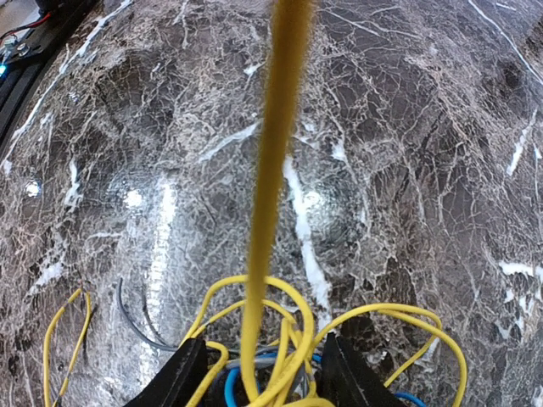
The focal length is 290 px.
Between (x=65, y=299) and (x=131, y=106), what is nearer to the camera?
(x=65, y=299)

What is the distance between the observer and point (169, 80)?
6.09 inches

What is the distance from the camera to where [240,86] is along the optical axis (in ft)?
0.488

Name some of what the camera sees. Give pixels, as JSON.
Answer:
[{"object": "blue cable", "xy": [231, 386]}]

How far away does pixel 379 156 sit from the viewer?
0.128 meters

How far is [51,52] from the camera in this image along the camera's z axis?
0.600 feet

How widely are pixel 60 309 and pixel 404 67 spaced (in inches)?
9.03

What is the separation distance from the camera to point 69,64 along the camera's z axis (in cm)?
17.5

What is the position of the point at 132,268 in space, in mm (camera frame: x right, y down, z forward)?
(-56, 27, 114)

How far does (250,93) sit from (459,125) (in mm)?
118

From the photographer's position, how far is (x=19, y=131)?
15.2 centimetres

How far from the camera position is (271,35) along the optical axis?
166 millimetres

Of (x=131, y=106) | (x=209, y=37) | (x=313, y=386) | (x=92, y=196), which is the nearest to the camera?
(x=313, y=386)

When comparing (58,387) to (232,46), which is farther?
(232,46)

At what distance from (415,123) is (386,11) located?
0.382ft

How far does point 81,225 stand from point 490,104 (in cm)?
24.6

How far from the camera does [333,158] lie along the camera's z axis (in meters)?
0.129

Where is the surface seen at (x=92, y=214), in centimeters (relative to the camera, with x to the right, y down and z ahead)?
(-8.3, 0.5, 12.4)
